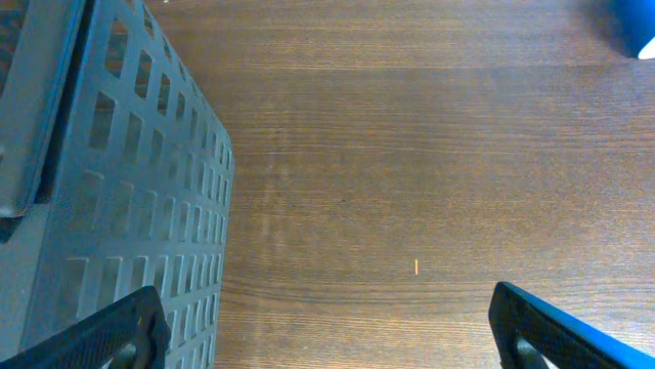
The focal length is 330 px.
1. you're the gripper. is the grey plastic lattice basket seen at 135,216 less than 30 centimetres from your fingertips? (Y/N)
Y
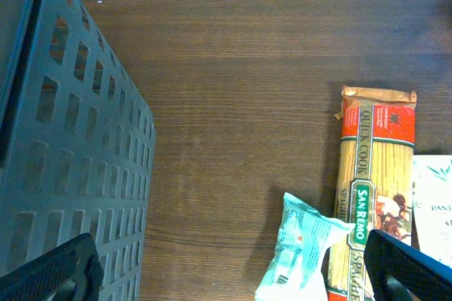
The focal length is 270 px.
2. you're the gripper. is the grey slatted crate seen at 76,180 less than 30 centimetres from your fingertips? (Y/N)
Y
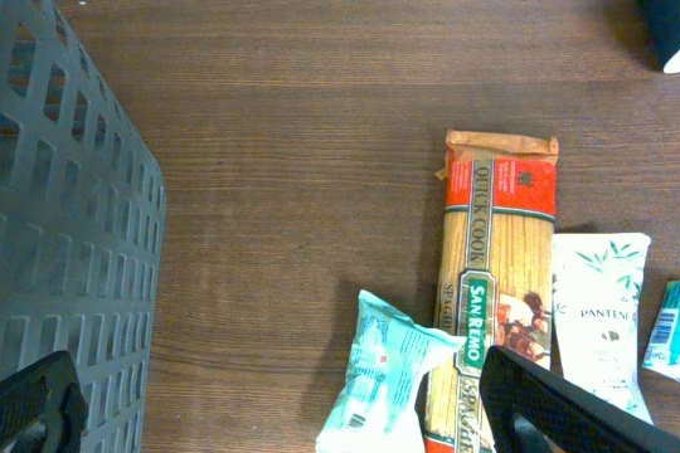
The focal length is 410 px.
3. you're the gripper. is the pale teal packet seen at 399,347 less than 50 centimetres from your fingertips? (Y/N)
Y
